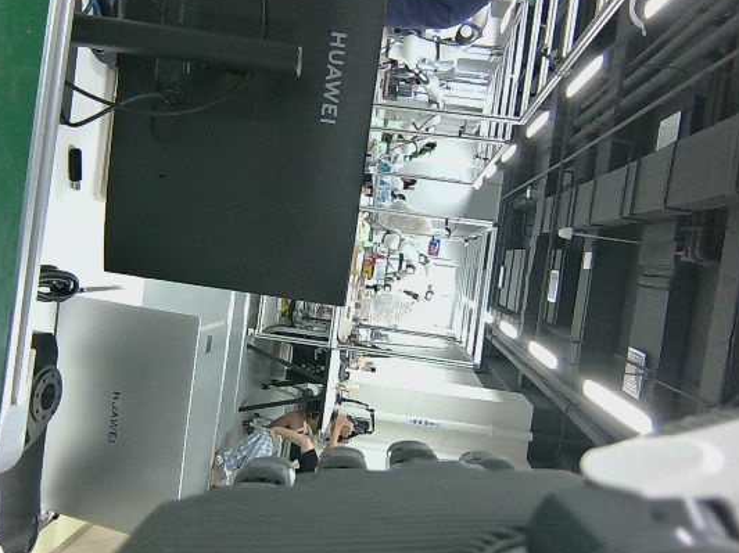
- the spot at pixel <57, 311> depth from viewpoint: 84.1 cm
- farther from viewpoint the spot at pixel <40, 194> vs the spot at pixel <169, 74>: the spot at pixel <169, 74>
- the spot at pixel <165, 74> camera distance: 76.3 cm
